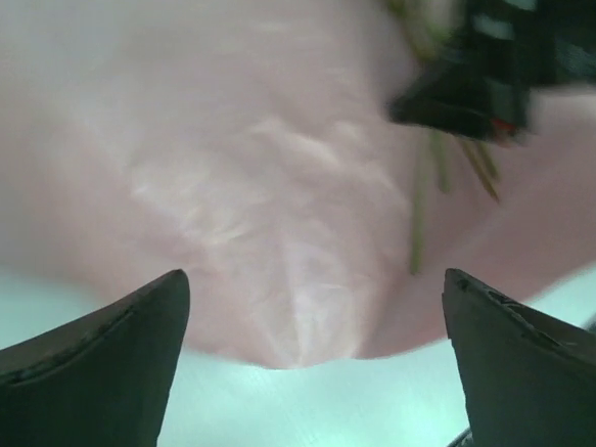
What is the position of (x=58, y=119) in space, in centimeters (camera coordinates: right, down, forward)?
(-13.6, -5.9, 25.6)

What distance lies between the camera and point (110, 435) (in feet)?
0.310

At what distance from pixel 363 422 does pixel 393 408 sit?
29mm

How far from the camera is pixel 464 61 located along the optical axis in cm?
25.4

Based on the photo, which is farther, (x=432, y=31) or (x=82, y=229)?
(x=432, y=31)

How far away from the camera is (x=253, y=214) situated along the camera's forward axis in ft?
0.990

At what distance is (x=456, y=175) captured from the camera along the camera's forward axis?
14.17 inches

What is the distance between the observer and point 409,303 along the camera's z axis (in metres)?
0.356

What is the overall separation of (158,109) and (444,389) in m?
0.323

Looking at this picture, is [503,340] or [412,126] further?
[412,126]

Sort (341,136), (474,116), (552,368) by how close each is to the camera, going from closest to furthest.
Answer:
(552,368), (474,116), (341,136)

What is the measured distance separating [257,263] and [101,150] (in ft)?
0.395

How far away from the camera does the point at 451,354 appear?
379mm

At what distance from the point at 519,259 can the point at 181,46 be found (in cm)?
33.5

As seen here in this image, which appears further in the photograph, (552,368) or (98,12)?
(98,12)

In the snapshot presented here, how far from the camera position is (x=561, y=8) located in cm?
21.1

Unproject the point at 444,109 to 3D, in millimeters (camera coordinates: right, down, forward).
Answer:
(100, -78, 295)

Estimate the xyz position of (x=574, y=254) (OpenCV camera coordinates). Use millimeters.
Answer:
(275, 31, 422)

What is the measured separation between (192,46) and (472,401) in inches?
9.91

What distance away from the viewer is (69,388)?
0.261ft

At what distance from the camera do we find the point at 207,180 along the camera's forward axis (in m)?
0.289

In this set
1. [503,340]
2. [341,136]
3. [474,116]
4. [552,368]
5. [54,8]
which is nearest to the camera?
[552,368]

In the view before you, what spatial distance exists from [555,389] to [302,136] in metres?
0.253
